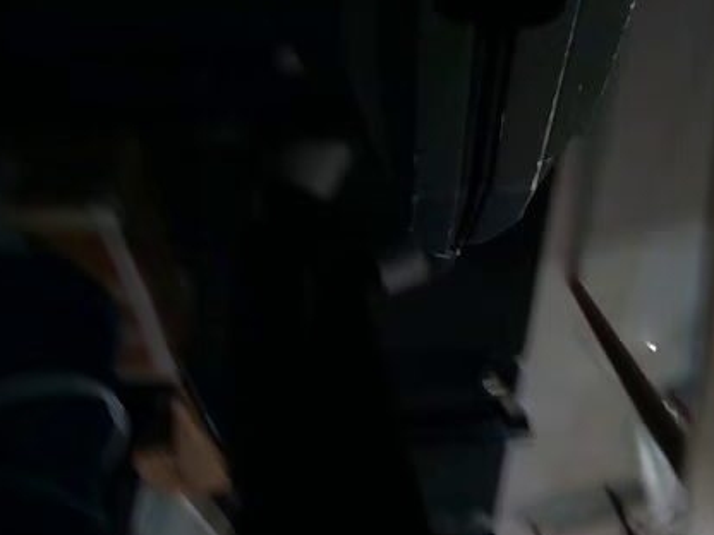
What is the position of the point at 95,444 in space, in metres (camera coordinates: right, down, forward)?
(-0.351, 0.240, 0.914)

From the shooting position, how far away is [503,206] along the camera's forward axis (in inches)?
3.45

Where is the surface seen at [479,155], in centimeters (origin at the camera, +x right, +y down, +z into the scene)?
(1.5, -1.3, 8.0)

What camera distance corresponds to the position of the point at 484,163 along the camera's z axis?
8.1 centimetres

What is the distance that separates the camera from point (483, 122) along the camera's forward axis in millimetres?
75

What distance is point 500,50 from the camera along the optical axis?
0.223ft

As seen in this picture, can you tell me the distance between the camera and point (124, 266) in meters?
0.97

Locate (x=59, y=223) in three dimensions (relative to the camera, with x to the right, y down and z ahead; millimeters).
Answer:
(-388, -56, 916)

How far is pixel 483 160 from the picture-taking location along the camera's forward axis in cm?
8.0

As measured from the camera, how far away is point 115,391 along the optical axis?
3.206 feet

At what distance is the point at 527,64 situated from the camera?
0.228 feet

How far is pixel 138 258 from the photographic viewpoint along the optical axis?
0.99m
